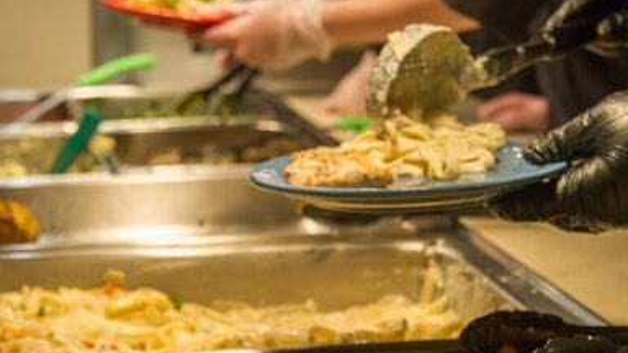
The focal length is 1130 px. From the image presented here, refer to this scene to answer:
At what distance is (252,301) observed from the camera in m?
2.17

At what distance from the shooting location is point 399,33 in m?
1.78

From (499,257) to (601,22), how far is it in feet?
1.59

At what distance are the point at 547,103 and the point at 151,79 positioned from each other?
1.72 metres

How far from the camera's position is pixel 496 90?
4.02 meters

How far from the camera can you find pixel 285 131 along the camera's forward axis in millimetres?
3320

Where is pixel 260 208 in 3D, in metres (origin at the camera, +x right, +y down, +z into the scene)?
(-0.13, 0.08, 2.70)

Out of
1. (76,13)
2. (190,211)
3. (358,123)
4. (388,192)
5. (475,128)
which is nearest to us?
(388,192)

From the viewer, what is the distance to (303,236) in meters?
2.21

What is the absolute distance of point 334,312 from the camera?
7.15 feet

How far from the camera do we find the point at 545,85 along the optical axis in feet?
10.7

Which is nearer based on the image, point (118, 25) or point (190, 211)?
point (190, 211)

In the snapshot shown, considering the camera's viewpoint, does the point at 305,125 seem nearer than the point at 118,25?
Yes

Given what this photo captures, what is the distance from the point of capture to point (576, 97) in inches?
121

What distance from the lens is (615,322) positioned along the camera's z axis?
1.79m

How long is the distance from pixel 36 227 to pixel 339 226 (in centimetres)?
68

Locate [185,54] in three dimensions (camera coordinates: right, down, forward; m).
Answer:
(-0.51, -0.49, 4.49)

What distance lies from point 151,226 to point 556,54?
1.11m

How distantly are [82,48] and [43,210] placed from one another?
187 cm

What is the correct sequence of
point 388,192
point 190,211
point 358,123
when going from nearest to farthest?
point 388,192
point 190,211
point 358,123

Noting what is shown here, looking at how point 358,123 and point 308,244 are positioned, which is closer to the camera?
point 308,244

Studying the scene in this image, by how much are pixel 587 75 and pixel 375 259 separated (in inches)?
45.2

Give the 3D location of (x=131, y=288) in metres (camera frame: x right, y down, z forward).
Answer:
(-0.35, 0.21, 2.15)
